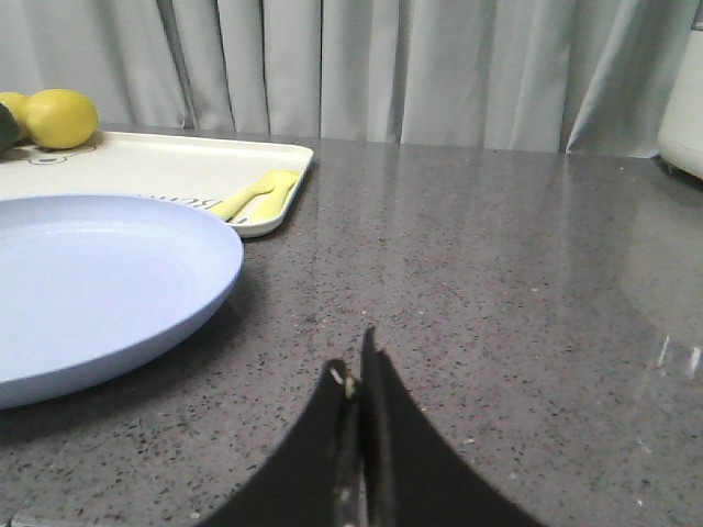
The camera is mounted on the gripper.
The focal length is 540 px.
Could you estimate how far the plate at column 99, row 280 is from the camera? 34.1 cm
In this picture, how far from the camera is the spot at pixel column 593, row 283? 37.5 cm
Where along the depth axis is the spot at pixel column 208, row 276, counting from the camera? 32.9 cm
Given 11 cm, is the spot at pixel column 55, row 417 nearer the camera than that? no
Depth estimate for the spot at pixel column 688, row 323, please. 33.2 cm
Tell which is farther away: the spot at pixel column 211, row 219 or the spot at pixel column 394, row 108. the spot at pixel column 394, row 108
